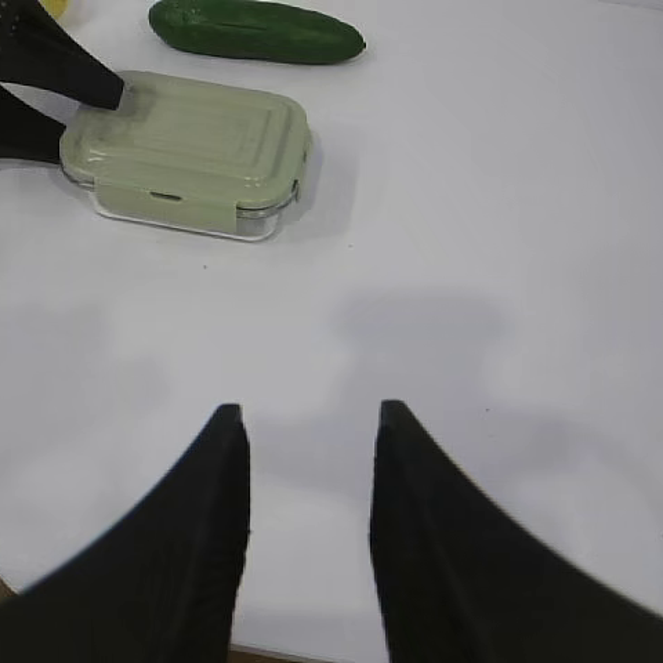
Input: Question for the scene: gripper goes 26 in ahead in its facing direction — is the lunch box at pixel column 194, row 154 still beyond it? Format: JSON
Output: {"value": false}
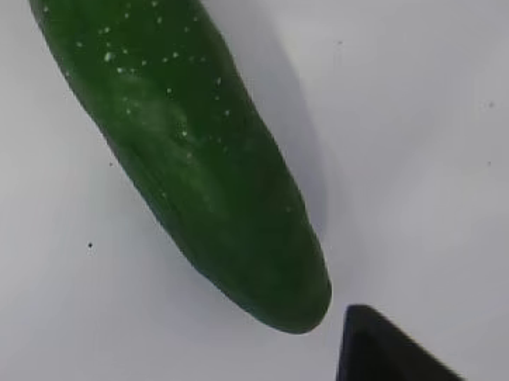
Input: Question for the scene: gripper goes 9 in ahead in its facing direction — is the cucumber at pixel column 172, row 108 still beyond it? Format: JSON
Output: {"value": false}
